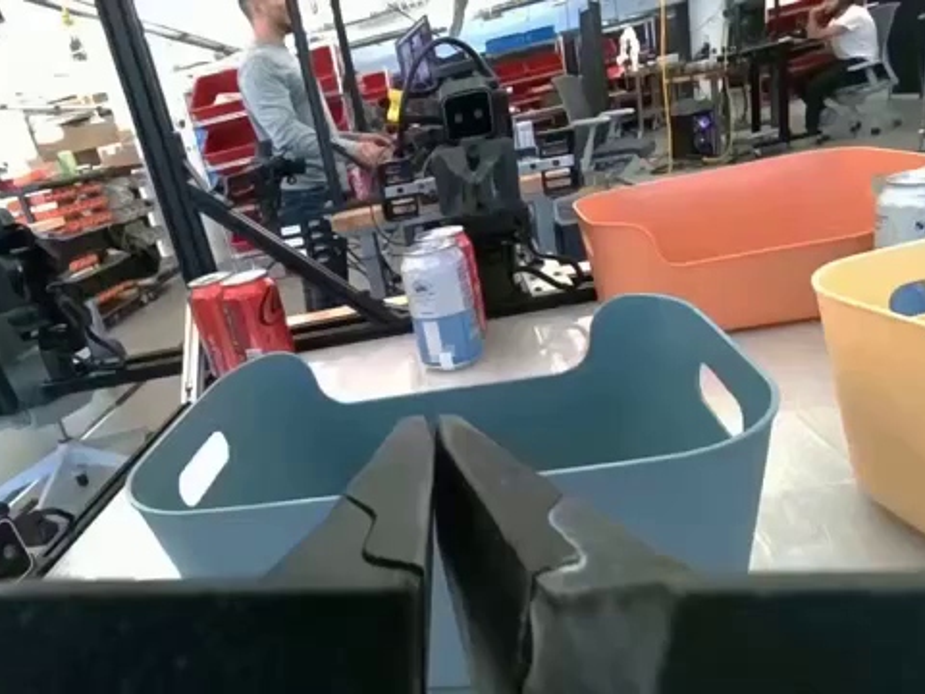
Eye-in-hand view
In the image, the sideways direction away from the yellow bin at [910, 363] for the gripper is left.
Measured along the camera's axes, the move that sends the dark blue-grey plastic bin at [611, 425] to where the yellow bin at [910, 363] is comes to 0.076 metres to the right, 0.042 metres up and 0.132 metres back.
